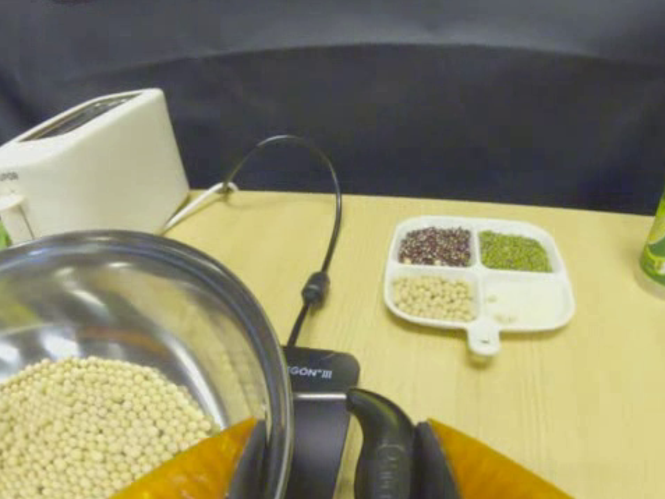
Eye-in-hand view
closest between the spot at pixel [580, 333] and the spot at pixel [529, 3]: spot at pixel [580, 333]
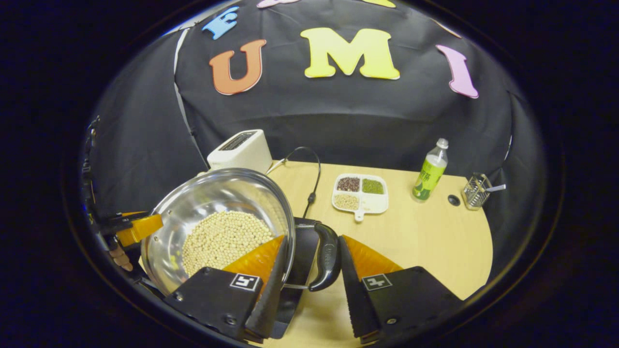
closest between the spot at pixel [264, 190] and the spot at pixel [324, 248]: spot at pixel [324, 248]
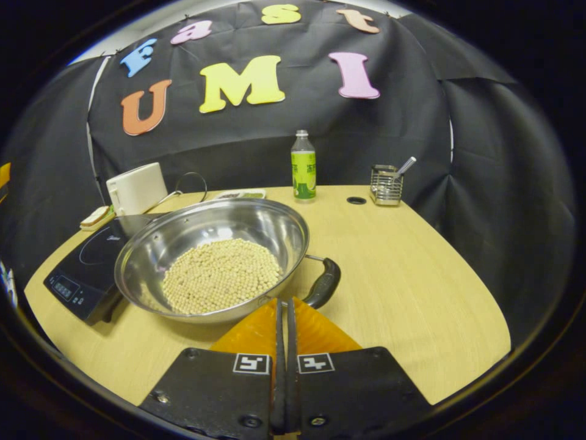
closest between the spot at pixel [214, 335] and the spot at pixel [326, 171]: spot at pixel [214, 335]
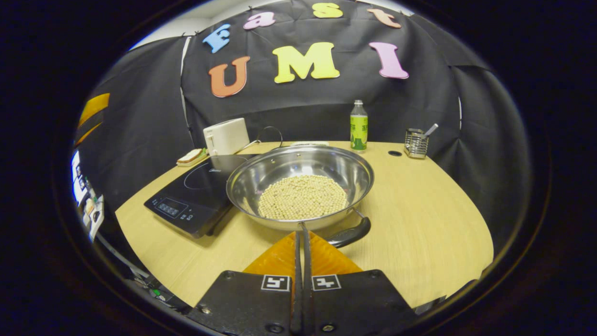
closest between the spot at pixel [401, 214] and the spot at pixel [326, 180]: spot at pixel [401, 214]
